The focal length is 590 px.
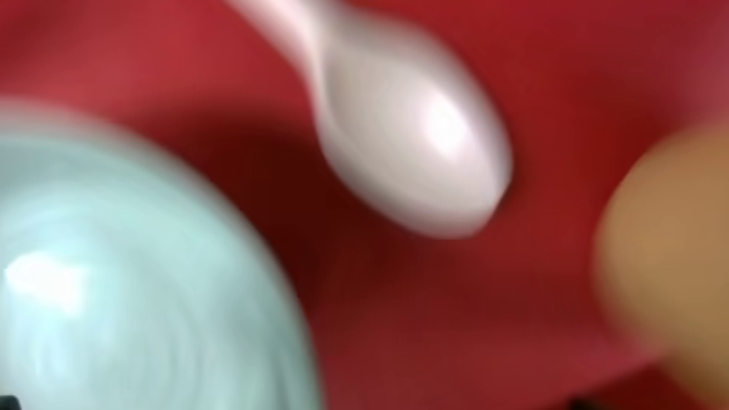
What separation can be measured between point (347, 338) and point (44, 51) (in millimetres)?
107

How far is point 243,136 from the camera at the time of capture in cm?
14.8

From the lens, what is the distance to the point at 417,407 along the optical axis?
0.513ft

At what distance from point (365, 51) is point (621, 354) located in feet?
0.335

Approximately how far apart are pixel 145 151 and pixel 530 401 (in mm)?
120

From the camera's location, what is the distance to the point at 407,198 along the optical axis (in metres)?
0.146

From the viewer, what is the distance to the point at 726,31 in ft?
0.513

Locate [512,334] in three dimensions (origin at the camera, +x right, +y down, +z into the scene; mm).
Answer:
(38, 34, 157)

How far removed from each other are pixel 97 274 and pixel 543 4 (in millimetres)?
129

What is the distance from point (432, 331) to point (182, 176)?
0.249 ft

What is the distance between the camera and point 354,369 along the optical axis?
0.154 meters

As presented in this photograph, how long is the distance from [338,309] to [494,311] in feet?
0.132

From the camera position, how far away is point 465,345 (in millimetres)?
156

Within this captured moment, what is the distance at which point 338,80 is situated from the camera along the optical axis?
0.461 feet

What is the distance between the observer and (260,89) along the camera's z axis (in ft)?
0.483

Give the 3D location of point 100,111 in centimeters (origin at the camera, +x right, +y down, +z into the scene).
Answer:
(-6.7, -2.4, 14.4)

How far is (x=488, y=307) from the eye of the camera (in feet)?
0.512

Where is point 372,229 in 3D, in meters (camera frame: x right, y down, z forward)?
(0.002, 0.006, 0.152)
